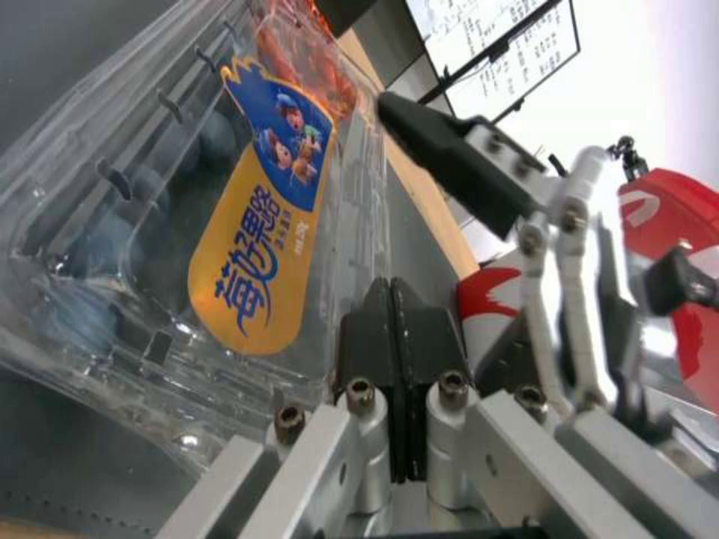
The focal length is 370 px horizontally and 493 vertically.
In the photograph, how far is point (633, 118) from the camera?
269.5 centimetres

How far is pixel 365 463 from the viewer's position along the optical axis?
0.307 feet

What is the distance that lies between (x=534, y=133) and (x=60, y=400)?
10.442ft

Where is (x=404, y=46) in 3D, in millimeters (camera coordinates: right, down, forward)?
(315, -1186, 2533)

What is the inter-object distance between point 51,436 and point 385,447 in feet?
0.277

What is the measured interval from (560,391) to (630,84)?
3.227 m

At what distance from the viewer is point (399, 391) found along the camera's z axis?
0.101m

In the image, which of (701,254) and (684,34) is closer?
(701,254)

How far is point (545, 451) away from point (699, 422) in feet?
0.351

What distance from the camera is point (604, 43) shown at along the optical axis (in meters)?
2.415

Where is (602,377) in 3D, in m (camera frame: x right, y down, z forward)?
(0.079, 0.026, 0.117)

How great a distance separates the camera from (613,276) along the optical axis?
12.7cm

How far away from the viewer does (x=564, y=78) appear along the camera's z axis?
2557 mm

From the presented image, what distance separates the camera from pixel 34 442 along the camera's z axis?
87 mm

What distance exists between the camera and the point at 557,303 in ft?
0.386

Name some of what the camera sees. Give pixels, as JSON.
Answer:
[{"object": "lid", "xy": [247, 225]}]

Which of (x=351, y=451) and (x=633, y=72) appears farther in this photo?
(x=633, y=72)
